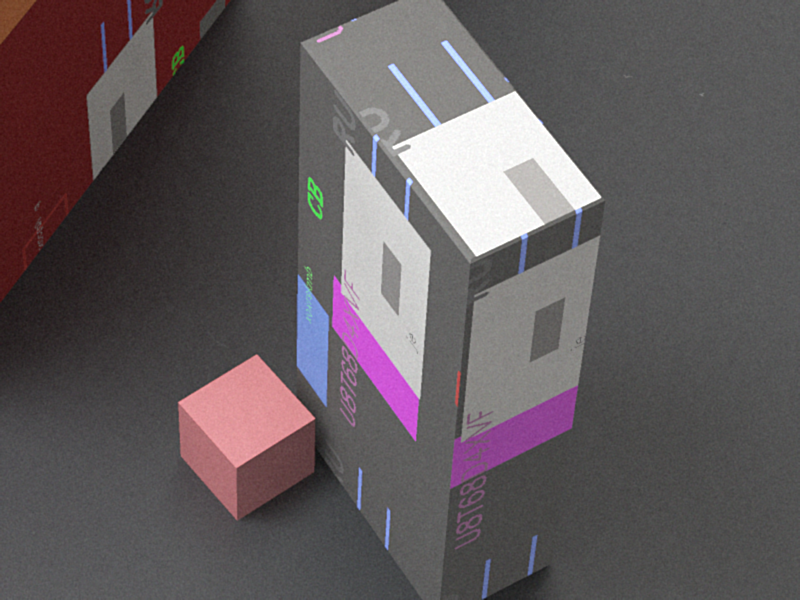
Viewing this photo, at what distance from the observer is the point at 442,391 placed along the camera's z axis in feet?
2.579

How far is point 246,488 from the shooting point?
88.2cm

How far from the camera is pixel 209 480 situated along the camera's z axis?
0.895 m

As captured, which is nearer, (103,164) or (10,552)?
(10,552)

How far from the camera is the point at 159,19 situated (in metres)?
0.964

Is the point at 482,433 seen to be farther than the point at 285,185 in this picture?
No

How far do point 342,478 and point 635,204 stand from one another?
0.149 m

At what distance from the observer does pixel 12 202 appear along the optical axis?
0.913m

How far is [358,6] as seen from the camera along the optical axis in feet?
3.343

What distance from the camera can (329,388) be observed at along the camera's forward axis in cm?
87.2

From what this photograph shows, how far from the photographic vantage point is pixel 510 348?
0.773 meters

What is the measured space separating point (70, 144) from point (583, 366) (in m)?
0.179

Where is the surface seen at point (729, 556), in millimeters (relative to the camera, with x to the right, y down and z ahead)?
(101, 78, 891)

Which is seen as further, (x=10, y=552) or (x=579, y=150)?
(x=579, y=150)

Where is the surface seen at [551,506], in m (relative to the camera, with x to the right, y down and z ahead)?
(0.045, 0.061, 0.858)

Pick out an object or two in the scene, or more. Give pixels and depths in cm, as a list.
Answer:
- cube [247,437]: 87.6 cm

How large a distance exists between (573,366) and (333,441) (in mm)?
115

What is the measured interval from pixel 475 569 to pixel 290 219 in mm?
158
